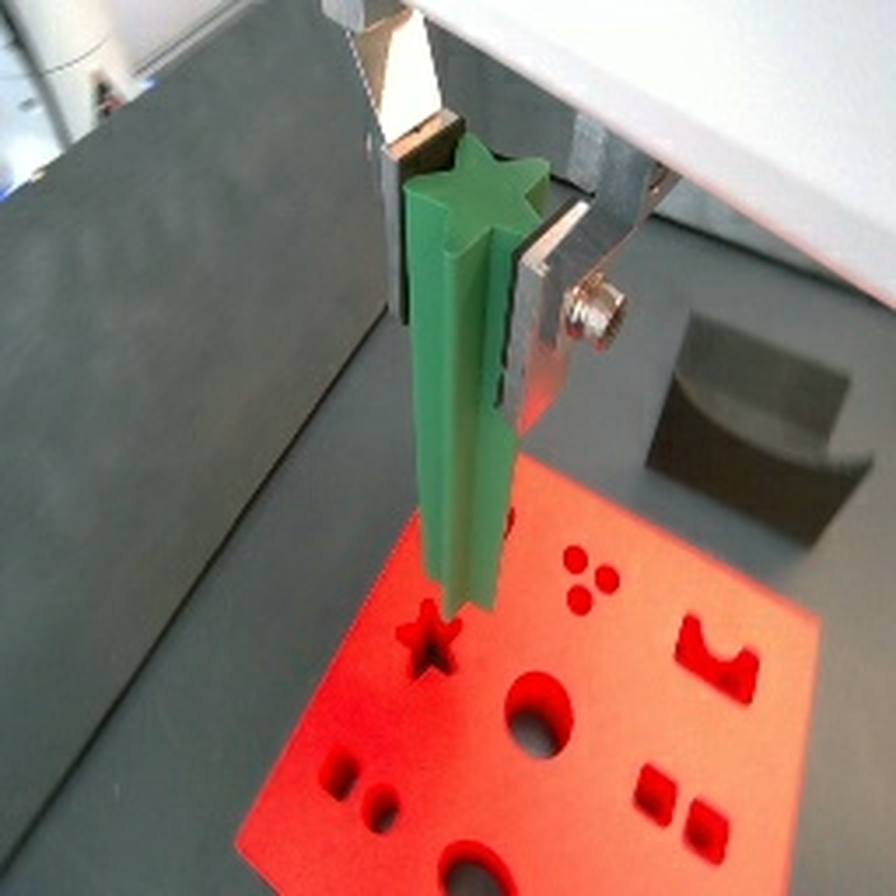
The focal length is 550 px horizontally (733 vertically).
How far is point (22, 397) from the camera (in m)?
0.322
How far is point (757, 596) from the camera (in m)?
0.314
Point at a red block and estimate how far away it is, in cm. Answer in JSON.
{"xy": [631, 715], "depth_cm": 28.7}
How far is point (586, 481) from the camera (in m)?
0.413
